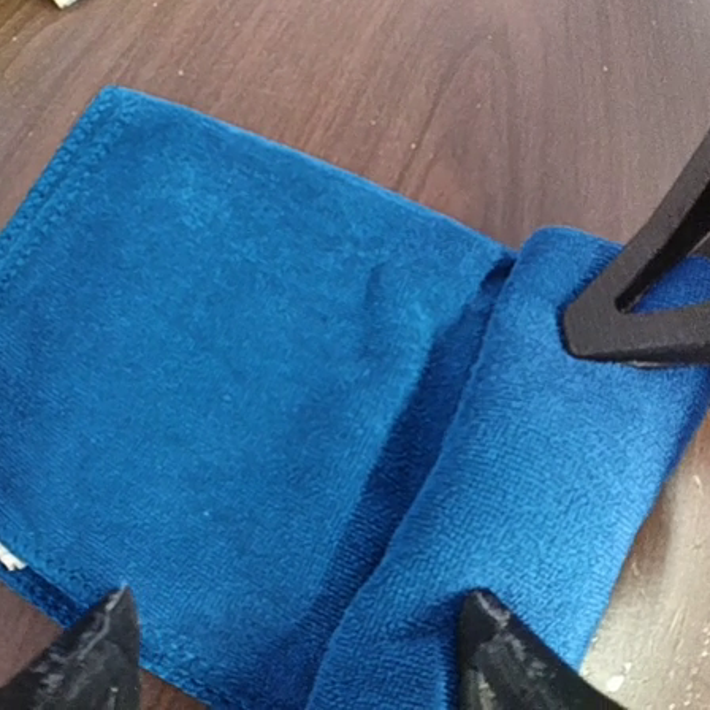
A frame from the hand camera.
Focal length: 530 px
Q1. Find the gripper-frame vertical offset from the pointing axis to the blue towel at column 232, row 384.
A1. 2.2 cm up

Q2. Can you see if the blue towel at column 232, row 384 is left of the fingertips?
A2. Yes

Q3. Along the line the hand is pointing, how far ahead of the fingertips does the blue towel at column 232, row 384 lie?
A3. 5.6 cm

